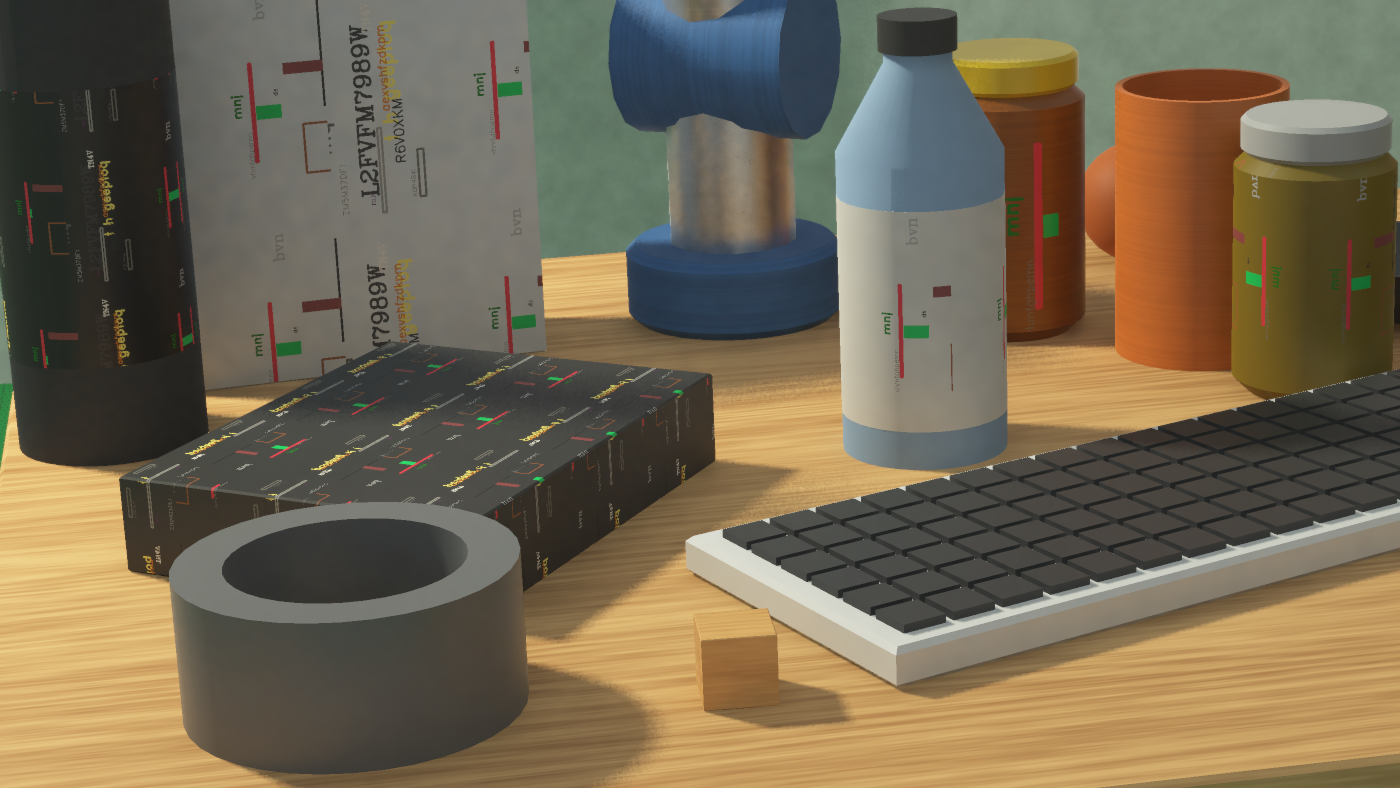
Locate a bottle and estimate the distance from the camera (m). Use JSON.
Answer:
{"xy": [921, 259], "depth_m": 1.113}

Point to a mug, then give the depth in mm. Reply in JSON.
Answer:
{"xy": [1179, 211], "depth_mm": 1228}

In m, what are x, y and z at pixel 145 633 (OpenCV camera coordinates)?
(-0.186, 0.080, 1.007)

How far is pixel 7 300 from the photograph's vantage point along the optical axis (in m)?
1.183

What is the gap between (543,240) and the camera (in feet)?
14.954

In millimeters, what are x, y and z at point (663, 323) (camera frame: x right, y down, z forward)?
(-16, -31, 1326)

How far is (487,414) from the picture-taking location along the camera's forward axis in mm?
1107

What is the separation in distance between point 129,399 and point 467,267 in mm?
178

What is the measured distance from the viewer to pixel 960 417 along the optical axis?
1133 millimetres

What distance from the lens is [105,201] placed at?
115.5 cm

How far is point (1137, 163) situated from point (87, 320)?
1.408ft

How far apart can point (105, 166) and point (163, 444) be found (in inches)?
4.55

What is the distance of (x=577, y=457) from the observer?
105.5 centimetres

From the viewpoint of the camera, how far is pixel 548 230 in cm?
455.4

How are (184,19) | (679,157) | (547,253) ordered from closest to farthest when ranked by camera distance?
(184,19), (679,157), (547,253)

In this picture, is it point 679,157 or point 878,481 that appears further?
point 679,157

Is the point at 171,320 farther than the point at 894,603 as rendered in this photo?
Yes

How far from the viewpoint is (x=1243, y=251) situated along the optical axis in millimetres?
1192

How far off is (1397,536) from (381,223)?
1.529ft
